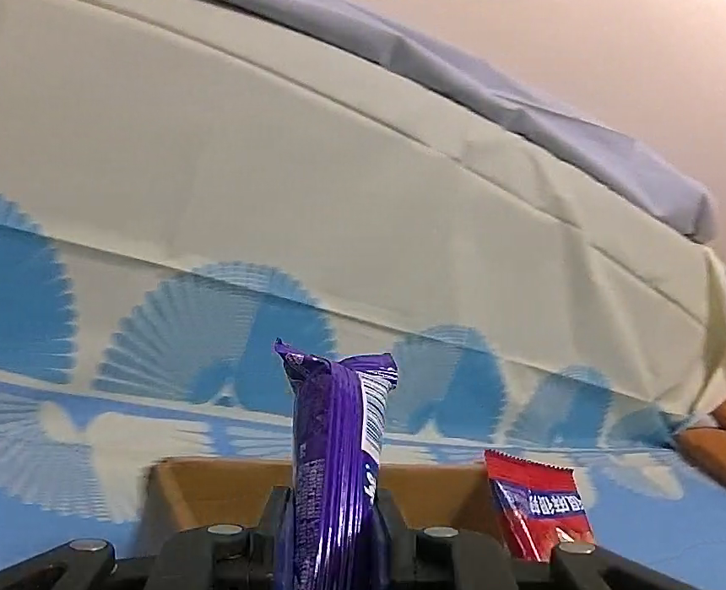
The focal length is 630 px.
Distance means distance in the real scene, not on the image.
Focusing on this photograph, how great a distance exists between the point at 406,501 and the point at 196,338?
10.92 inches

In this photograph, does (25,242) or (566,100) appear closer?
(25,242)

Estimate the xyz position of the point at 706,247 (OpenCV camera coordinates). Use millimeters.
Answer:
(777, -121, 1271)

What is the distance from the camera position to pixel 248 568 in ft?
0.31

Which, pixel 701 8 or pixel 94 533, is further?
pixel 701 8

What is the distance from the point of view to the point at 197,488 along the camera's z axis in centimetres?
34.3

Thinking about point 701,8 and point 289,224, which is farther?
point 701,8

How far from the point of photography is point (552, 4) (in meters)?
0.98

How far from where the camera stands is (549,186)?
2.901 ft

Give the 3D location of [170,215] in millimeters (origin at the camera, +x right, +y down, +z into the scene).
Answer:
(-182, -78, 576)

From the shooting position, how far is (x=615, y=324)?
1.02m

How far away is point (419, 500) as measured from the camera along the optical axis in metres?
0.46

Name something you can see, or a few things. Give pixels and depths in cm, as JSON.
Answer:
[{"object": "blue-and-cream fan-patterned cover", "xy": [13, 428], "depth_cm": 48.2}, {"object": "open cardboard box", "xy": [217, 488], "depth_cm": 35.1}, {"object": "purple snack bar", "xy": [331, 462], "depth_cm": 13.9}]

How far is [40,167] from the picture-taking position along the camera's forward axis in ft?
1.62

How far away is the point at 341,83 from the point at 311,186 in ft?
0.40

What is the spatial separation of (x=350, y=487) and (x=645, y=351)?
3.641 ft

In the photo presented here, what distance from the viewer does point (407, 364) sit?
2.538 ft

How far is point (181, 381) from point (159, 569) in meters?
0.55
